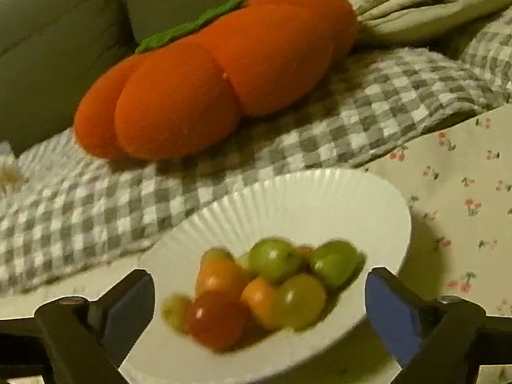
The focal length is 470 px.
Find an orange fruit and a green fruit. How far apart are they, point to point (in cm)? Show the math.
Orange fruit: at (258, 296), depth ≈ 27.2 cm
Green fruit: at (276, 259), depth ≈ 27.0 cm
Gap across the image ≈ 2.5 cm
Depth gap = 27.2 - 27.0 = 0.2 cm
Distance = √(gap across the image² + depth gap²) = √(2.5² + 0.2²) = 2.5 cm
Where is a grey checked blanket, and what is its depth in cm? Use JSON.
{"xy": [80, 213], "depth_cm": 48.7}
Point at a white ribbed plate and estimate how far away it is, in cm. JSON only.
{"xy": [314, 208], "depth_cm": 35.4}
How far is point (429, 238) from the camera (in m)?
0.304
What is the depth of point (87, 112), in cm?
49.5
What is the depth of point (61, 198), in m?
0.518
